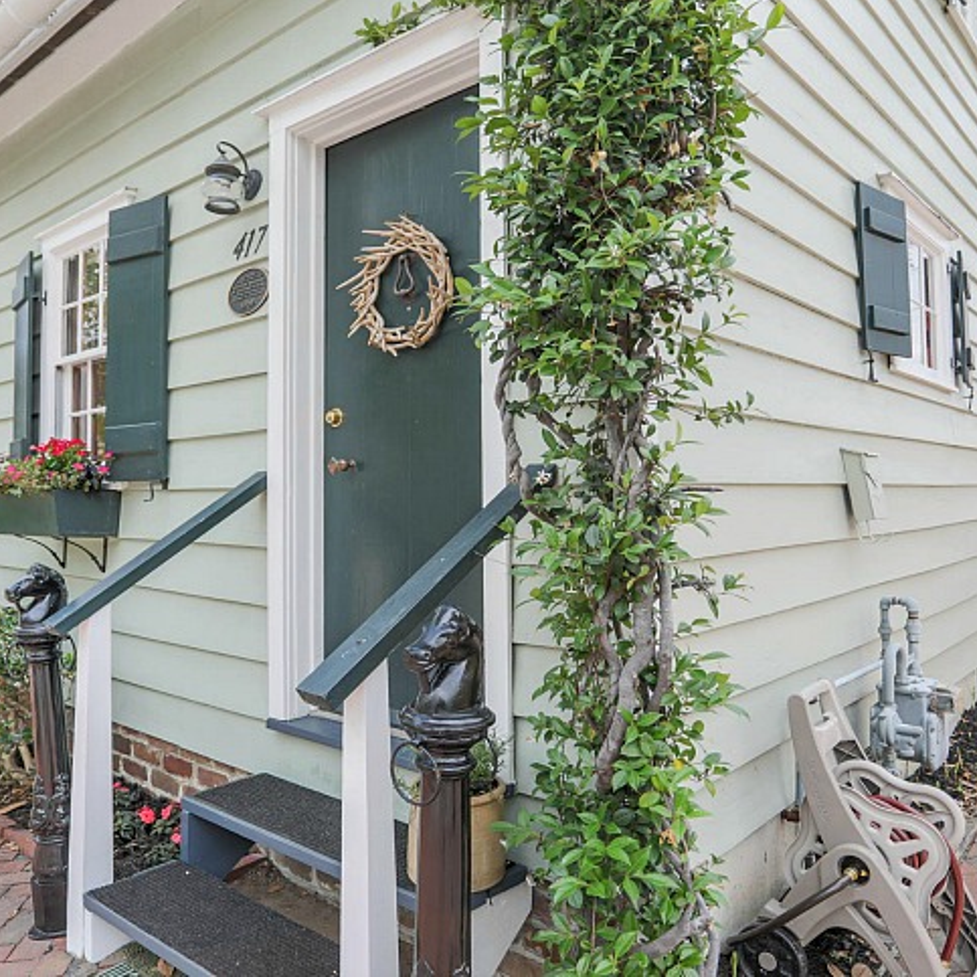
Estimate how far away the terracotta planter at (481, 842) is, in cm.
203.7
